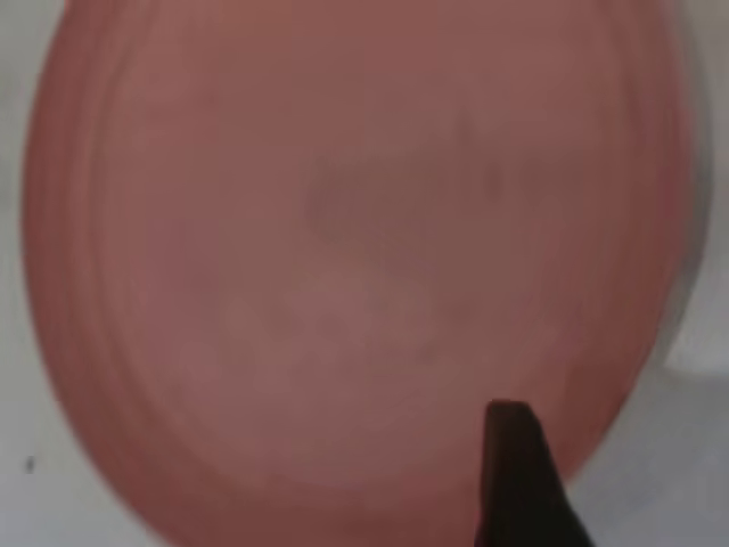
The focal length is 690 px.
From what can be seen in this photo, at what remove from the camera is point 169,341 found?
0.750ft

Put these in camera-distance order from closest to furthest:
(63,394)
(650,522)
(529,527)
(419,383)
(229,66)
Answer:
1. (529,527)
2. (650,522)
3. (419,383)
4. (229,66)
5. (63,394)

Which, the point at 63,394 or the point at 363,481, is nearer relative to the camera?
the point at 363,481

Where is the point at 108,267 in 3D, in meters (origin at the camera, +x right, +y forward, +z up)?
(-0.087, 0.243, 0.004)

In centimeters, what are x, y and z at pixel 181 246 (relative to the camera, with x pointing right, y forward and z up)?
(-5.8, 22.7, 1.1)

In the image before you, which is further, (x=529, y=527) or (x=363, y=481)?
(x=363, y=481)

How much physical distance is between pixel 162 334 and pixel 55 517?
3.49 inches

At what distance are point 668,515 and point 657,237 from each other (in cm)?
6.1

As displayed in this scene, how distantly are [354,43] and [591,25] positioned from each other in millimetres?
64

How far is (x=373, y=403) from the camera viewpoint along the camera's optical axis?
0.191m

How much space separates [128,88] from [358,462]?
0.485 feet

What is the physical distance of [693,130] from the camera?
15.3 cm

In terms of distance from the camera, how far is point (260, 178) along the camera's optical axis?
0.693ft

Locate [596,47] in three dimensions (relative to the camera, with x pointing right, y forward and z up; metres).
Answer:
(0.055, 0.163, 0.054)

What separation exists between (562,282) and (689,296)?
0.090 ft

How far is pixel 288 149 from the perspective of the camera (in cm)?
20.6

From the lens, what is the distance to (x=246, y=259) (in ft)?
0.701

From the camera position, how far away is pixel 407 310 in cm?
18.6

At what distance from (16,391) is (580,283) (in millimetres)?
217

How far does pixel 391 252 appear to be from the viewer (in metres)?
0.189

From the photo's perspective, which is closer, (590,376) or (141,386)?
(590,376)

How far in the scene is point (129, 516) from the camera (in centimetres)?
23.7

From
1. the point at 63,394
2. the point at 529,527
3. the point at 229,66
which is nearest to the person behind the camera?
the point at 529,527
